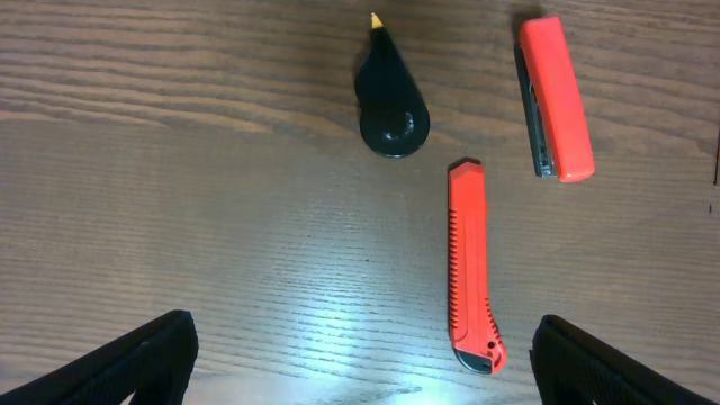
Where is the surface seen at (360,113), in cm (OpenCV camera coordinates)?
(-0.1, -6.0, 24.6)

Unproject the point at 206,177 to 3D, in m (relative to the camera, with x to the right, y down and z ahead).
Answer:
(-0.114, -0.019, 0.265)

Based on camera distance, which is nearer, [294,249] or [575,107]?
[575,107]

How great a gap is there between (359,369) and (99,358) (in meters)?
0.23

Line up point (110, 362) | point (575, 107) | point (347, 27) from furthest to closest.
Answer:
point (347, 27), point (575, 107), point (110, 362)

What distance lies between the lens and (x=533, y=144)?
254mm

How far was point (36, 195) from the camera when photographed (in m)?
0.27

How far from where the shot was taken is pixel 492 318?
0.841 feet

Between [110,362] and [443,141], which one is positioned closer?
[110,362]

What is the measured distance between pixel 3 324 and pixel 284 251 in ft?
0.73

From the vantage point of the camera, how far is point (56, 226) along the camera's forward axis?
27.0 centimetres

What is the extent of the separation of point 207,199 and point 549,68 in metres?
0.24

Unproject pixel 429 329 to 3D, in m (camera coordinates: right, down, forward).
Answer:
(0.049, 0.093, 0.269)

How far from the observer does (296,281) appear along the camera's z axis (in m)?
0.27

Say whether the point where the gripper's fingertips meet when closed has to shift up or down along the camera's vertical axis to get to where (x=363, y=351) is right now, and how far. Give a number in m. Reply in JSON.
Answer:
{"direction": "down", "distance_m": 0.077}

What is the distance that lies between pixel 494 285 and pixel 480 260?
0.092 ft

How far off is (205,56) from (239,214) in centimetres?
11.5

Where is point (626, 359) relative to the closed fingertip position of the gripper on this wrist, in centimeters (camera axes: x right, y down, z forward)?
(5.2, -0.4, -2.6)

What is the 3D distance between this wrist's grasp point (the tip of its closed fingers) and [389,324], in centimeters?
18.4

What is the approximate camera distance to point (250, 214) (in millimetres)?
266

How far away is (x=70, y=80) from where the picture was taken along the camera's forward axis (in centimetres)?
26.2

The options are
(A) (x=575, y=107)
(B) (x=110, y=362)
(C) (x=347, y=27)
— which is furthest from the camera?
(C) (x=347, y=27)

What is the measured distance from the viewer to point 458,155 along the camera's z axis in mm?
260

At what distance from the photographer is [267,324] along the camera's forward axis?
271mm

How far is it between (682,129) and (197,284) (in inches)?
14.41

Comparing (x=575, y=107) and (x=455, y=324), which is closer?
(x=575, y=107)

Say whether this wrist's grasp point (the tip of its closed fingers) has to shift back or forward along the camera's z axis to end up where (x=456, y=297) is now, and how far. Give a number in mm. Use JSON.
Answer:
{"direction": "forward", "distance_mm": 160}
